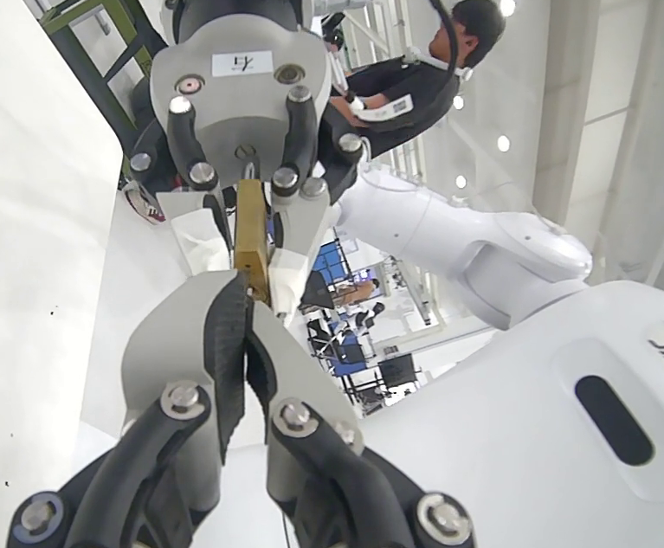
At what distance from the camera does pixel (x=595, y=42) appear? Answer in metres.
4.207
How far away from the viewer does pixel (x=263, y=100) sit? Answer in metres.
0.156
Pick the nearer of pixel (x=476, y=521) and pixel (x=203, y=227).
pixel (x=203, y=227)
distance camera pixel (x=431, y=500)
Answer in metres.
0.077
